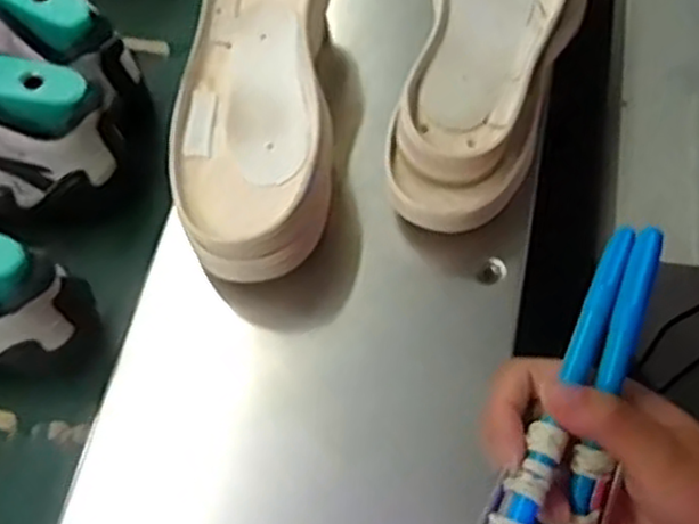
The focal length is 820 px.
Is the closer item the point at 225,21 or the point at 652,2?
the point at 225,21

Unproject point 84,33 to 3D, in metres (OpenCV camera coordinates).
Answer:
(-0.164, -0.142, 0.545)

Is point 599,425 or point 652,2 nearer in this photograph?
point 599,425

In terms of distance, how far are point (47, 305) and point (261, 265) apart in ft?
0.396

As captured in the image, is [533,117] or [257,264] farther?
[533,117]

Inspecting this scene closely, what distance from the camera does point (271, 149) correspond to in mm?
511

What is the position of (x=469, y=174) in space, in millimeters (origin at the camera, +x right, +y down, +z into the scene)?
(75, -53, 509)

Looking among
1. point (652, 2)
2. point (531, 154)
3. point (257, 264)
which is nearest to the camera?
point (257, 264)

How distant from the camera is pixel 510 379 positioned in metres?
0.301

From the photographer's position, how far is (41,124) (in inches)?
20.53

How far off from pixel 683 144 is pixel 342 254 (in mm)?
284

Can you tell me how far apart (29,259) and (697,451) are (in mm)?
349

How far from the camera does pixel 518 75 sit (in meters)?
0.526

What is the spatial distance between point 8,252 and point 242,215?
0.125 meters

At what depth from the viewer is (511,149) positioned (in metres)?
0.527

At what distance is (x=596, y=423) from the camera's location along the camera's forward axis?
0.925ft

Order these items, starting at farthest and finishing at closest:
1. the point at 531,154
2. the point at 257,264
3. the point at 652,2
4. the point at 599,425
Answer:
1. the point at 652,2
2. the point at 531,154
3. the point at 257,264
4. the point at 599,425

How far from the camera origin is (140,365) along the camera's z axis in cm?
50.9

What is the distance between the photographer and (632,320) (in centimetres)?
29.0

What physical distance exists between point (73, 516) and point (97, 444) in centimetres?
4.3

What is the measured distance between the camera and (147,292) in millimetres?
528

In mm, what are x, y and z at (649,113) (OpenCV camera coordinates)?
(232, -114, 628)

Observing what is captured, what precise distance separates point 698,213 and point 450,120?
207mm
